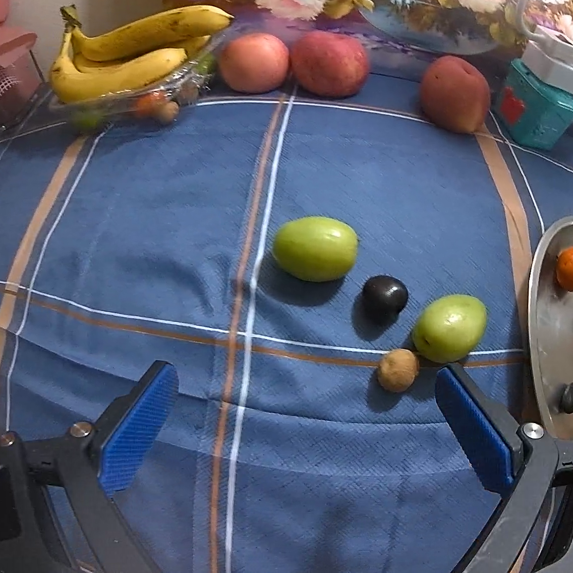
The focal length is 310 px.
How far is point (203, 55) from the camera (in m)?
0.222
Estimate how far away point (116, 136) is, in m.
0.253
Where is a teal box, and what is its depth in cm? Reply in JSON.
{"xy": [538, 107], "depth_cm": 21.7}
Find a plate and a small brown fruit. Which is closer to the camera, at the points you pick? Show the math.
Plate: at (546, 321), depth ≈ 18.7 cm
Small brown fruit: at (397, 370), depth ≈ 15.7 cm
Depths: 15.7 < 18.7
Answer: small brown fruit
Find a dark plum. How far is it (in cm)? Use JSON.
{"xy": [385, 297], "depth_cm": 17.4}
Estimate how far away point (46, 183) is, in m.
0.232
